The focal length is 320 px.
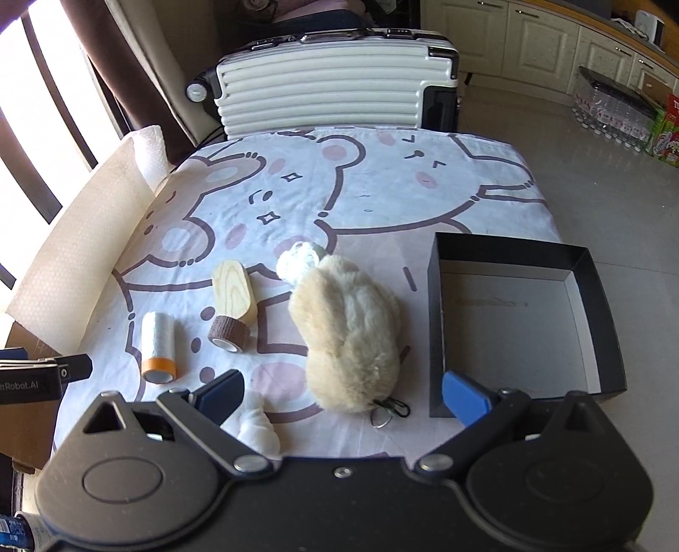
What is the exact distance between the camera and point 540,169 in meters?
0.756

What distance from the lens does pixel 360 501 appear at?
4.7 cm

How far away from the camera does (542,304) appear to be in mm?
332

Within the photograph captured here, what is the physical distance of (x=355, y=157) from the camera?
1.699ft

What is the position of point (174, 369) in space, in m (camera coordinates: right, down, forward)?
(-0.197, 0.087, 0.316)

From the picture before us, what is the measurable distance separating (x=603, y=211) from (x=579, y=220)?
13.9 centimetres

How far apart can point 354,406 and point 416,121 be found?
21.22 inches

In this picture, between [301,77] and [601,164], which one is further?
[601,164]

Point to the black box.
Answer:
(594,271)

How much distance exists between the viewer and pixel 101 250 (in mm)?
426

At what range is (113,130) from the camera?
516 mm

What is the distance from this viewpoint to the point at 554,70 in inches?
35.91

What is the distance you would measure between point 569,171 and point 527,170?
48.2 cm

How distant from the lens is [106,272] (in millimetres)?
451

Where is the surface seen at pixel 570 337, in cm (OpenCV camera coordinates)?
(26.9, 5.2, 30.5)

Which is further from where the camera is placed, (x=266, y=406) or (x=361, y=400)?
(x=266, y=406)

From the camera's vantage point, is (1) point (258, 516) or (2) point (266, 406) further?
(2) point (266, 406)

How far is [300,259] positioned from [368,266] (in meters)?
0.088
